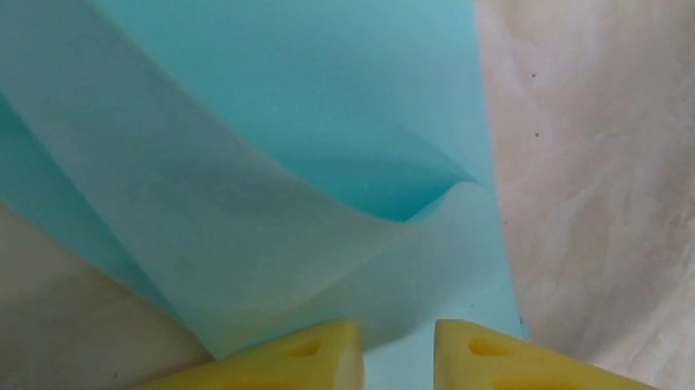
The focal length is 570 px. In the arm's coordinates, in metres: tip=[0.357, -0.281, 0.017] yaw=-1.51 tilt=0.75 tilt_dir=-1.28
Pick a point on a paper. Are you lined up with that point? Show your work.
Paper: pixel (236, 54)
Going straight down, the gripper lands at: (394, 345)
Offset right in the picture ≈ -0.023 m
Offset up in the picture ≈ 0.049 m
Picture right, in the arm's axes = (cos(yaw), sin(yaw)) = (cos(-1.51), sin(-1.51)) = (0.061, -0.998)
Picture up, in the arm's axes = (-sin(yaw), cos(yaw)) = (0.998, 0.061)
Move = offset right · picture right + offset up · picture up = -0.023 · (0.061, -0.998) + 0.049 · (0.998, 0.061) = (0.047, 0.026) m
New position = tip + move = (0.357, -0.281) + (0.047, 0.026) = (0.404, -0.255) m
Length of the move = √(0.047² + 0.026²) = 0.054 m
Lined up (within 0.02 m)? 0.054 ≥ 0.02, so no
